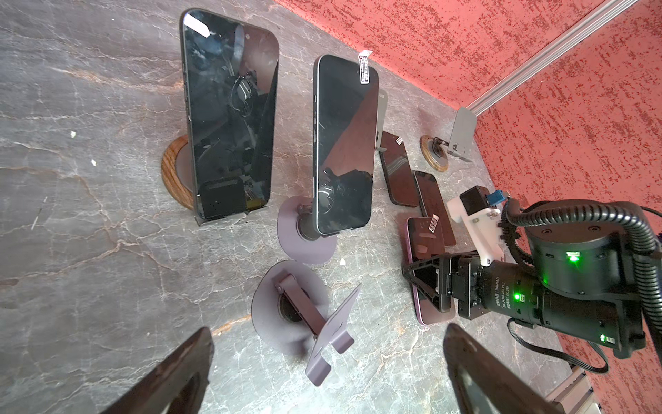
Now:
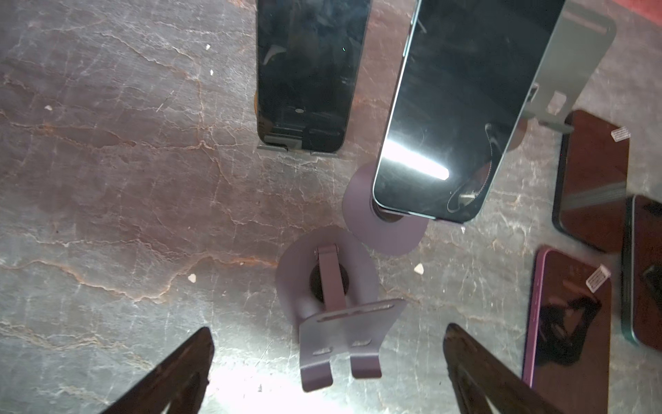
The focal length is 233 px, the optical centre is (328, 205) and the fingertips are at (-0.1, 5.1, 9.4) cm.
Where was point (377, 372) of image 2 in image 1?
[351, 341]
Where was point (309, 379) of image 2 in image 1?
[316, 376]
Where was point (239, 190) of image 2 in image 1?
[186, 271]
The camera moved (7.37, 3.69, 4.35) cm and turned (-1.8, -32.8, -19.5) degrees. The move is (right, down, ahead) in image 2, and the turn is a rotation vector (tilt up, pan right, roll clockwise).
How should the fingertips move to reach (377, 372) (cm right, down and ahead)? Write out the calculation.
Same point in image 1: (351, 341)
Lens distortion: small
Corrected for the turn = (351, 341) rotated by (1.8, 32.8, 19.5) degrees = (446, 380)
Shift in x = 446 - 377 = 69 px
Pixels from centre = 446 - 328 = 118 px
Depth = (focal length × move right - pixels from centre × move ahead) / shift = (233 × 7.37 - 118 × 4.35) / 69 = (1717.21 - 513.3) / 69 = 1203.91 / 69 = 17.4 cm
Right of the camera ≈ 3.7 cm
Down from the camera ≈ 11.6 cm
Offset = (right, down, depth) - fingertips = (3.7, 11.6, 17.4) - (-0.1, 5.1, 9.4) = (3.8, 6.5, 8.0) cm
Between the fingers? no
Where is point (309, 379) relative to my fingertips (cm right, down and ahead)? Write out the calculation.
Same point in image 1: (316, 376)
Lens distortion: small
Corrected for the turn = (316, 376) rotated by (1.8, 32.8, 19.5) degrees = (394, 385)
Shift in x = 394 - 309 = 85 px
Pixels from centre = 394 - 328 = 66 px
Depth = (focal length × move right - pixels from centre × move ahead) / shift = (233 × 7.37 - 66 × 4.35) / 85 = (1717.21 - 287.1) / 85 = 1430.11 / 85 = 16.8 cm
Right of the camera ≈ -1.4 cm
Down from the camera ≈ 11.7 cm
Offset = (right, down, depth) - fingertips = (-1.4, 11.7, 16.8) - (-0.1, 5.1, 9.4) = (-1.3, 6.6, 7.4) cm
Between the fingers? no
